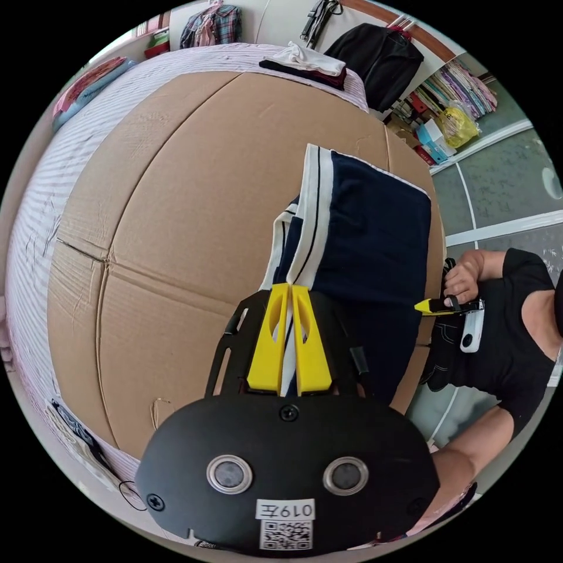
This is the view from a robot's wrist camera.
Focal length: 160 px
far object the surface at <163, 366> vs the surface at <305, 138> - the surface at <305, 138>
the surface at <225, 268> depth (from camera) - 0.251 m
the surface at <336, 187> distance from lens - 0.271 m
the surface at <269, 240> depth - 0.266 m
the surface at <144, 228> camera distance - 0.221 m
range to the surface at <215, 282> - 0.247 m
